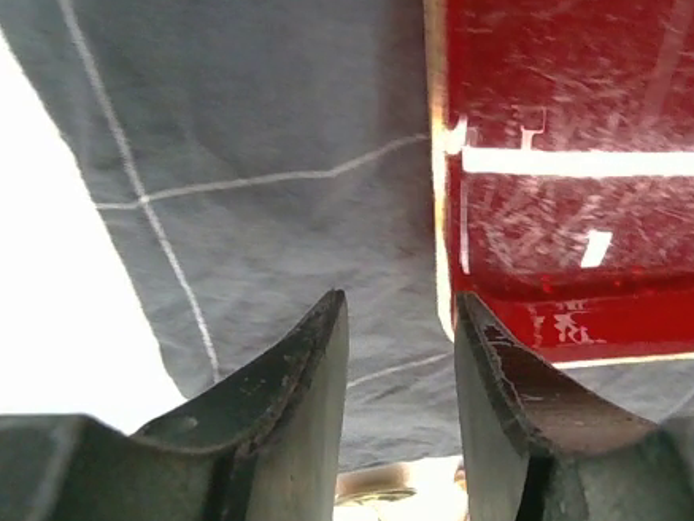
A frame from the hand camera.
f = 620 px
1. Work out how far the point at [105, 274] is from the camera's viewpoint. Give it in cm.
16.8 cm
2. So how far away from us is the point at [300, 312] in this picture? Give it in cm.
18.1 cm
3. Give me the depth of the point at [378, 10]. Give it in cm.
12.1 cm
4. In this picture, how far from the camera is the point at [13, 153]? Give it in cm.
14.3 cm
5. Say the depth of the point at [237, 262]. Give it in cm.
16.4 cm
